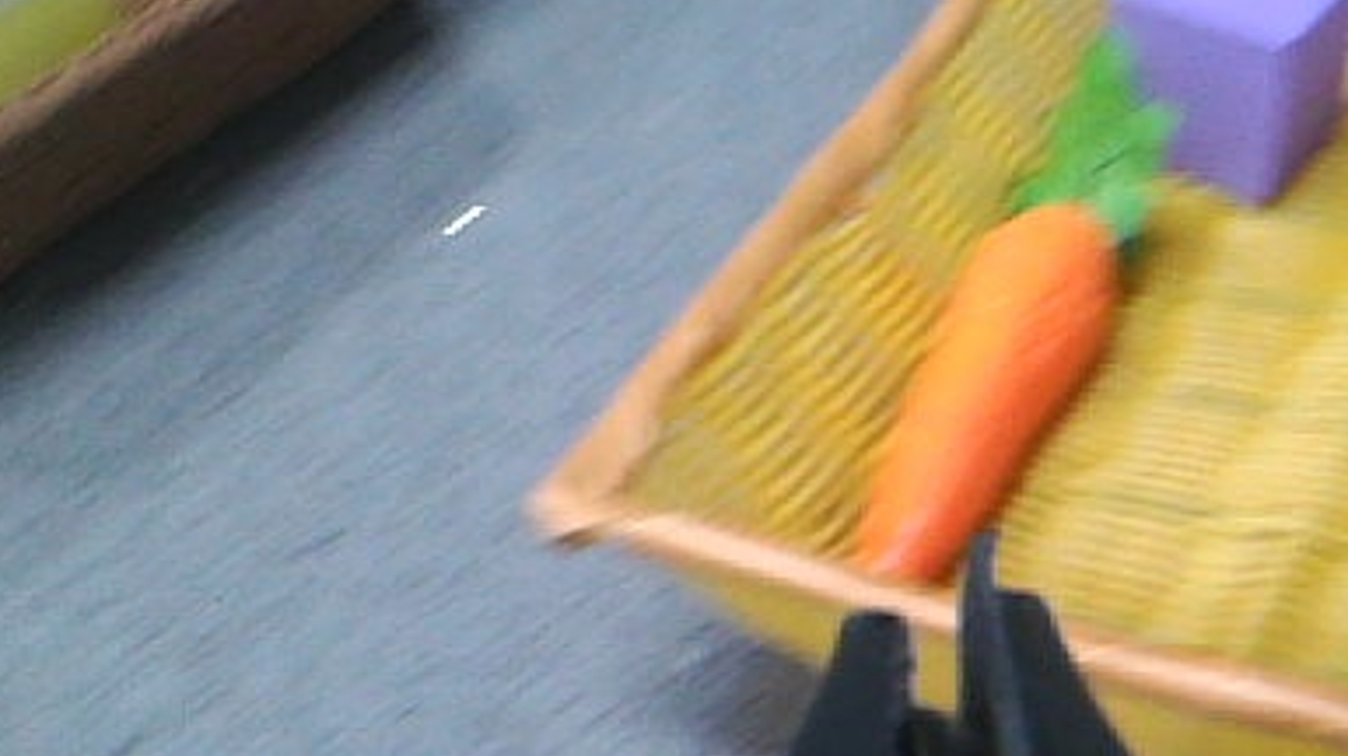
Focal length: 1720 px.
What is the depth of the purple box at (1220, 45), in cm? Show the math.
Real size ≈ 7.5 cm
Opposite edges: (1115, 18), (1345, 78)
Size in the image = √((1345 - 1115)² + (78 - 18)²) = 238 px
Distance = focal length · real size / size in the image = 1720 · 7.5 / 238 = 54.2 cm
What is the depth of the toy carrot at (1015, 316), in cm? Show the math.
Real size ≈ 4.2 cm
Opposite edges: (953, 285), (1097, 357)
Size in the image = √((1097 - 953)² + (357 - 285)²) = 161 px
Distance = focal length · real size / size in the image = 1720 · 4.2 / 161 = 44.9 cm
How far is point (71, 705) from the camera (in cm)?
38.3
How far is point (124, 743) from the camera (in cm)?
37.3
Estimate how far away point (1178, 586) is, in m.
0.393
